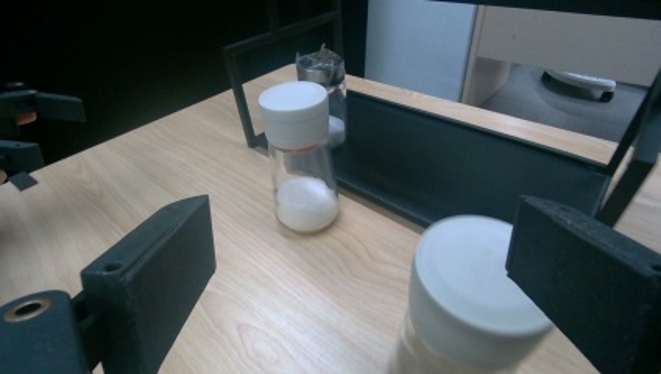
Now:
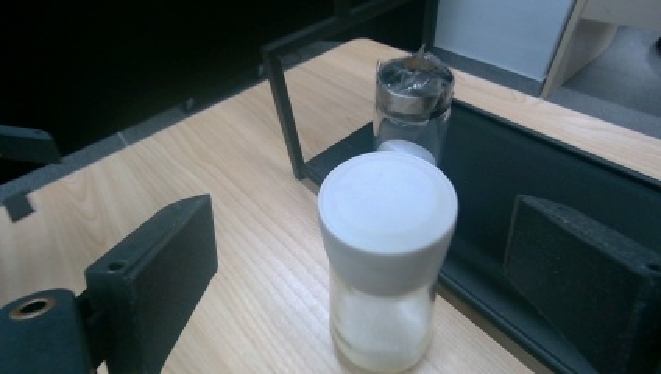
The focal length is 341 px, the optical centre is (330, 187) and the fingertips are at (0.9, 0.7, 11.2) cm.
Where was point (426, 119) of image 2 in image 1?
[328, 85]
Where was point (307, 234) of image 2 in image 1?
[260, 176]
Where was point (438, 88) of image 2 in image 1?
[332, 65]
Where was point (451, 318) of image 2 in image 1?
[354, 207]
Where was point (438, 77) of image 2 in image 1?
[333, 60]
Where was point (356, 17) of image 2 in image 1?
[284, 33]
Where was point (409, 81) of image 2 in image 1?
[316, 64]
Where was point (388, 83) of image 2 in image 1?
[304, 65]
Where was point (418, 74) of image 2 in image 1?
[322, 60]
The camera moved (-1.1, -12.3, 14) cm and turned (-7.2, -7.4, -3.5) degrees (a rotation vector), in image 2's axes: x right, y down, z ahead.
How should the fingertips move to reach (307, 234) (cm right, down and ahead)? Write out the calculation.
In image 1: (260, 176)
Lens distortion: small
Corrected for the turn = (260, 176) rotated by (7.2, 7.4, 3.5) degrees = (306, 130)
Disparity in y = 130 - 234 = -104 px
Pixels from centre = 130 - 187 = -57 px
Depth = (focal length * move down - pixels from centre * move ahead) / disparity = (341 * (-12.3) - (-57) * 14) / (-104) = (-4194.3 - (-798)) / (-104) = -3396.3 / (-104) = 32.7 cm
Right of the camera = (x - centre x) * depth / focal length = (307 - 330) * 32.7 / 341 = -2.2 cm
Down from the camera = (y - centre y) * depth / focal length = (234 - 187) * 32.7 / 341 = 4.5 cm
From the fingertips = (right, down, depth) - fingertips = (-2.2, 4.5, 32.7) - (0.9, 0.7, 11.2) = (-3.1, 3.8, 21.5) cm
Would closing now pinch that exact spot? no
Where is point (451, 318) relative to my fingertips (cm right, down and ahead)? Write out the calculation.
In image 1: (354, 207)
Lens distortion: small
Corrected for the turn = (354, 207) rotated by (7.2, 7.4, 3.5) degrees = (399, 167)
Disparity in y = 167 - 318 = -151 px
Pixels from centre = 167 - 187 = -20 px
Depth = (focal length * move down - pixels from centre * move ahead) / disparity = (341 * (-12.3) - (-20) * 14) / (-151) = (-4194.3 - (-280)) / (-151) = -3914.3 / (-151) = 25.9 cm
Right of the camera: about 9.3 cm
Down from the camera: about 10.1 cm
From the fingertips = (right, down, depth) - fingertips = (9.3, 10.1, 25.9) - (0.9, 0.7, 11.2) = (8.4, 9.4, 14.7) cm
Would closing now pinch that exact spot? no
